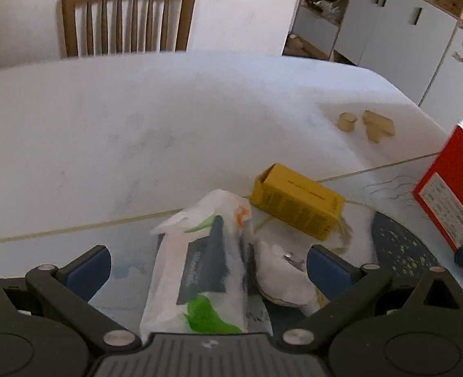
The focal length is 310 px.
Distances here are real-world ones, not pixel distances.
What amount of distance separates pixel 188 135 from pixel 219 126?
42mm

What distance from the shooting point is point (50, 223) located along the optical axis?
216 mm

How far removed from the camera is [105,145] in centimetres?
28.7

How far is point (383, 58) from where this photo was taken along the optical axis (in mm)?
2033

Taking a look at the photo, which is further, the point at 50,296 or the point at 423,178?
the point at 423,178

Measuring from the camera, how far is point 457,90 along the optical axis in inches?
60.88

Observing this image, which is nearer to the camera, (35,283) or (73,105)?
(35,283)

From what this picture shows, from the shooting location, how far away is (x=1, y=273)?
175mm

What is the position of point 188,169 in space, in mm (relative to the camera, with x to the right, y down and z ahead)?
(-41, -18, 288)

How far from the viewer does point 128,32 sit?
944 mm

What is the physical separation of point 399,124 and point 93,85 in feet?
1.58

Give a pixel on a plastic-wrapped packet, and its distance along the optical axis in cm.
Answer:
(202,270), 16.6 cm

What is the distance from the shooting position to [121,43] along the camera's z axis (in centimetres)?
94.5

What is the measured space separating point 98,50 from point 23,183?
898mm

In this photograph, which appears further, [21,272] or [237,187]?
[237,187]

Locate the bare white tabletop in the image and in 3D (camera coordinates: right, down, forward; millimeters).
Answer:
[89,131], at (-150, -60, 296)

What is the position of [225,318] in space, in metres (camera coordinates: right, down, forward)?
(-0.002, 0.068, 0.151)

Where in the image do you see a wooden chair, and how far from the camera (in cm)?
(127, 18), 91.1 cm

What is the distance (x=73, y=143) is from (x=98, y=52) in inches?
33.47

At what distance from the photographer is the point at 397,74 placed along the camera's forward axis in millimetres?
1960
